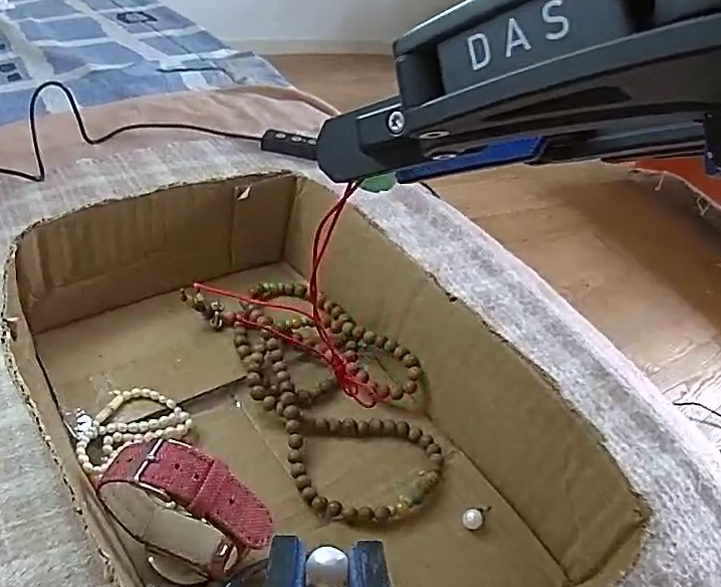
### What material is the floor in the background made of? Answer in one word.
Wood

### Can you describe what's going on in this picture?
A dark device marked DAS is above an open box containing a long string of brown beads with red cord, a pale beaded bracelet, a watch and a small pearl-like piece.

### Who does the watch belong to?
I can't tell from the photo who owns the watch.

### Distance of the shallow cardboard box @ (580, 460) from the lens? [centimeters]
23.1 centimeters

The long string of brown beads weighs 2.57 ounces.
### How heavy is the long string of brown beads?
The long string of brown beads weighs 2.57 ounces.

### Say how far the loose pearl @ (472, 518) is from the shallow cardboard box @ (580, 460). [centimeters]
5.2 centimeters

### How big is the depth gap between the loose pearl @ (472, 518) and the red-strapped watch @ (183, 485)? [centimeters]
6.6 centimeters

